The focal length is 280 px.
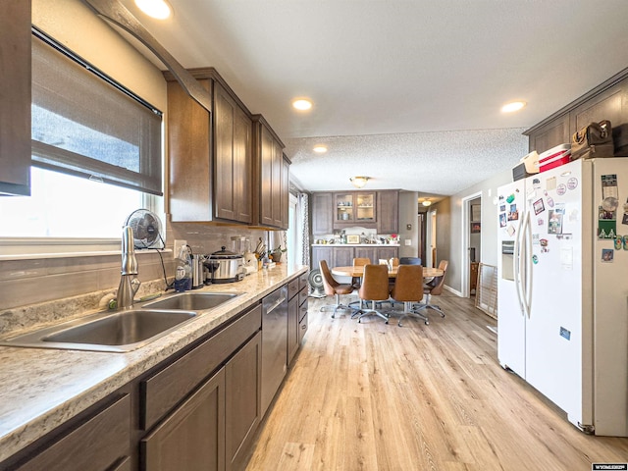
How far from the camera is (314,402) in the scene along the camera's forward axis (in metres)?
2.05

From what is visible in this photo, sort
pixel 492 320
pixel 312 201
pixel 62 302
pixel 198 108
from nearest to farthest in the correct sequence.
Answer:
pixel 62 302 < pixel 198 108 < pixel 492 320 < pixel 312 201

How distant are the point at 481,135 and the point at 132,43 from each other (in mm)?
3108

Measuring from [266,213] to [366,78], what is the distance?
1.46m

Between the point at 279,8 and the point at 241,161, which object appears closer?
the point at 279,8

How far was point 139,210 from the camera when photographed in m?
1.53

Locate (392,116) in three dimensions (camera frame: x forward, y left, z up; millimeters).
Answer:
(2391, -684, 1032)

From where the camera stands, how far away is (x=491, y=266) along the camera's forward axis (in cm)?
450

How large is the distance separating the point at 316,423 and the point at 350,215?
4803 millimetres

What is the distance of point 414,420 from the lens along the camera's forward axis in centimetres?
186

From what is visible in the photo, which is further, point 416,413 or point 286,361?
point 286,361

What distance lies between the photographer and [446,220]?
22.1 ft

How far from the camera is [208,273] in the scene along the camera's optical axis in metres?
2.03

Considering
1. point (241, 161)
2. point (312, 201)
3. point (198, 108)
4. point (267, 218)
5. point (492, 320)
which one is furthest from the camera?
point (312, 201)

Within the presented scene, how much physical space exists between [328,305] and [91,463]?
4.54m

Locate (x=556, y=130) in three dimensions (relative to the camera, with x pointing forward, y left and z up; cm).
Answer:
(237, -208, 90)

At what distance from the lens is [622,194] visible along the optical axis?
1.67 m

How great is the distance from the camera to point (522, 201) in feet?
7.43

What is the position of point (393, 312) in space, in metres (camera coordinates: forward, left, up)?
(4.53, -1.31, -1.26)

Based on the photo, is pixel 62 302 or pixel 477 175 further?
pixel 477 175

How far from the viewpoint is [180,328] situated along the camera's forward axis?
3.28 ft

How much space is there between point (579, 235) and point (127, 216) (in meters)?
2.74

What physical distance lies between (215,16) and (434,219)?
811 centimetres
